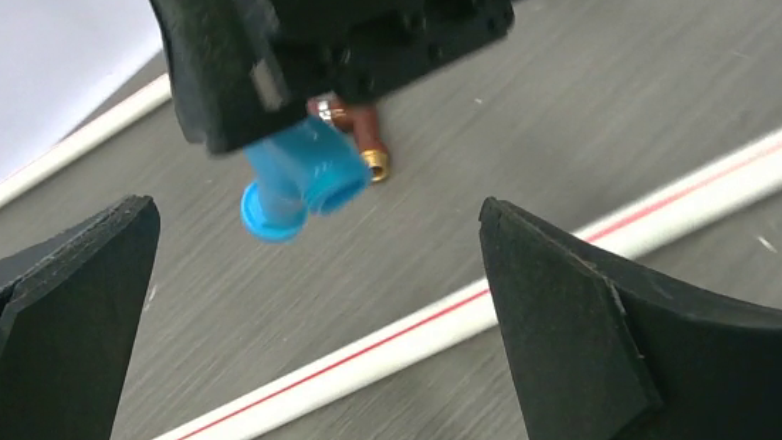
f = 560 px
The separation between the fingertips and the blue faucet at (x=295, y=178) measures 0.012 metres.
